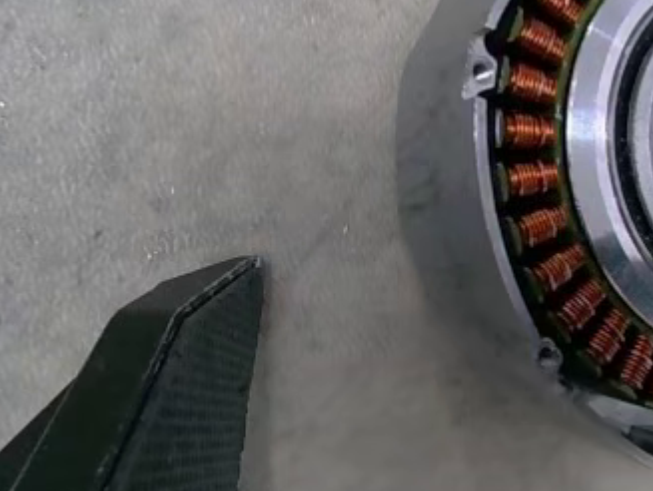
Is the separation between the motor housing located at (590, 146) and the camera under 7cm?

No.

How far is pixel (320, 374) from where the picture was taken? [cm]

About 10.6cm.

Quick one: depth of pixel (126, 224)? [cm]

About 9.8cm.

Give me the range from the camera to pixel (638, 358). [cm]

About 10.3cm.

So how far is pixel (166, 206) from the motor housing located at (590, 146)? [cm]

About 5.4cm.

Range to pixel (166, 206)? [cm]

About 9.9cm.

What distance separates pixel (16, 254) from the camera? [cm]

About 9.3cm.

